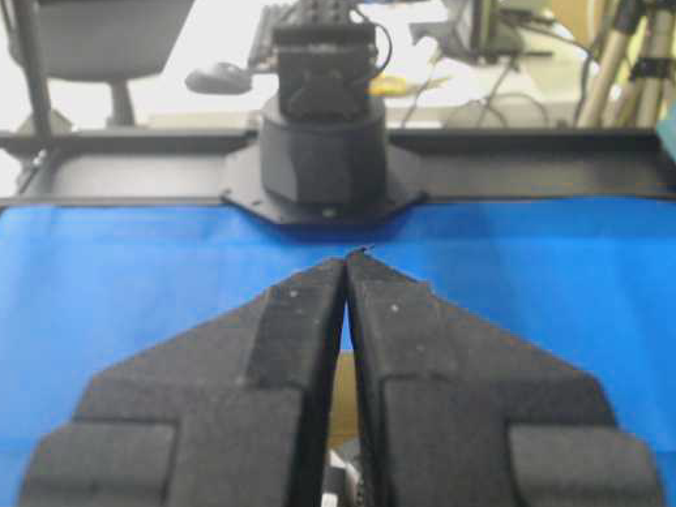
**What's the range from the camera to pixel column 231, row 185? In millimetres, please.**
Roughly 808 millimetres from the viewpoint.

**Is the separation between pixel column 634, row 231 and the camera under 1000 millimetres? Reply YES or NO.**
YES

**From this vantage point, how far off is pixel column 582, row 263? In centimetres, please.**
Close to 71.8 centimetres.

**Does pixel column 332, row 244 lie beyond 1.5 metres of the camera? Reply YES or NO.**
NO

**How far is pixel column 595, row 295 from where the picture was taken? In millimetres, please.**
Approximately 678 millimetres.

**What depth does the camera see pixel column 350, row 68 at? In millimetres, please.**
It's roughly 706 millimetres from the lens.

